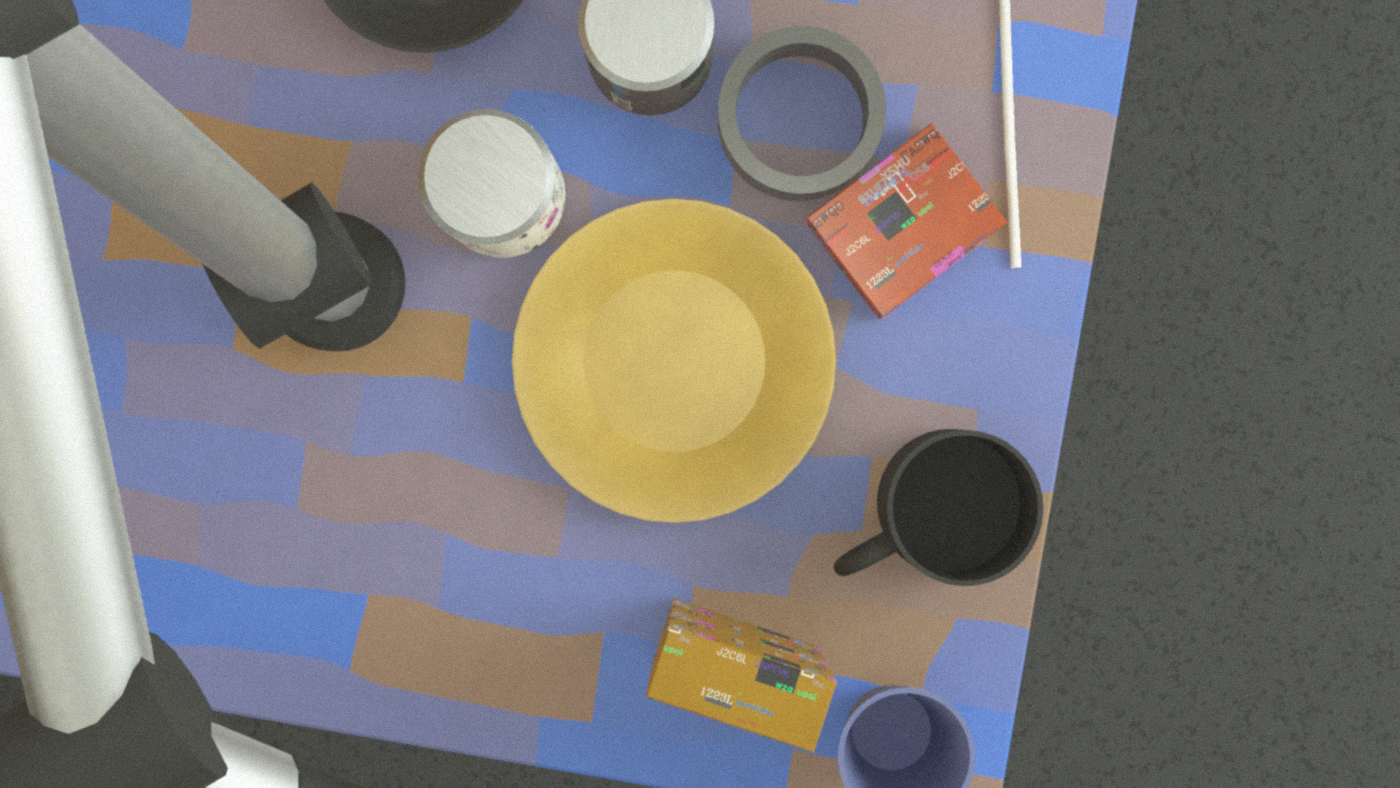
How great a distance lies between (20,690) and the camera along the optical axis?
6.502 feet

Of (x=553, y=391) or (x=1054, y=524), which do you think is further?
(x=1054, y=524)

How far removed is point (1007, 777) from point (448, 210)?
97.1 centimetres

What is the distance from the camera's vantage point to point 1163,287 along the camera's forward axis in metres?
1.984

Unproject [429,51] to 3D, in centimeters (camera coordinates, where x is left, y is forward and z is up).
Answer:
(15.7, 130.4, 19.9)

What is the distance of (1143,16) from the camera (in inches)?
78.18

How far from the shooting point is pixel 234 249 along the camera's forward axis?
1025mm

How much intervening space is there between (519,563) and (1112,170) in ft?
2.834

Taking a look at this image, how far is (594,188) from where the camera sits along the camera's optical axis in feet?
4.351

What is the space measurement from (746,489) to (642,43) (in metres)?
0.268

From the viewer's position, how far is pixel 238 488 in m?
1.325

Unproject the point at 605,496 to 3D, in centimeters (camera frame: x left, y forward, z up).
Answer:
(5.5, 130.7, -6.0)

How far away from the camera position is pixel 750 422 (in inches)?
51.95

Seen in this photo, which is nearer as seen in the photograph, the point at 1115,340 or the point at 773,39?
the point at 773,39

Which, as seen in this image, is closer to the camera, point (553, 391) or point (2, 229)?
point (2, 229)

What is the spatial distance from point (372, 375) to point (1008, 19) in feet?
1.408

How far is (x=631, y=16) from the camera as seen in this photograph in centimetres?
121.7
